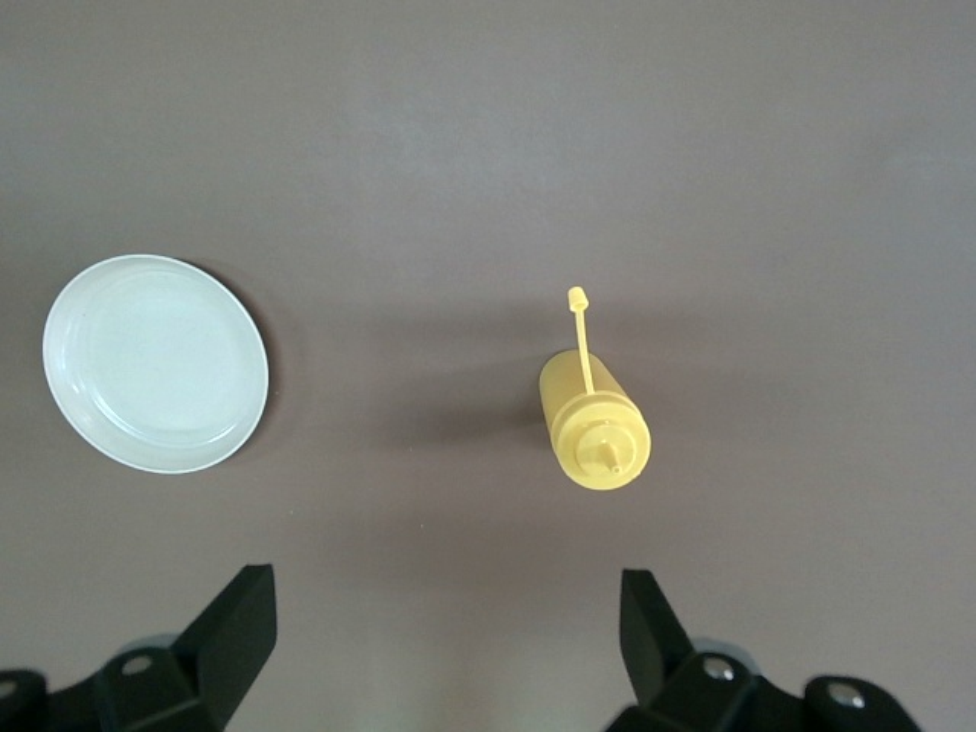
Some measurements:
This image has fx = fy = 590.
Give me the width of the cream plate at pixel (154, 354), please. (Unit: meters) Approx. 0.200 m
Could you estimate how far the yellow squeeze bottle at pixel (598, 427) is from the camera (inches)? Approx. 14.7 in
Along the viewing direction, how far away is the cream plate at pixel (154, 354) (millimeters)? Approx. 534 mm
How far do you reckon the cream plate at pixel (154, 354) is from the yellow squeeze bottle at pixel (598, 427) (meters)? Approx. 0.410 m
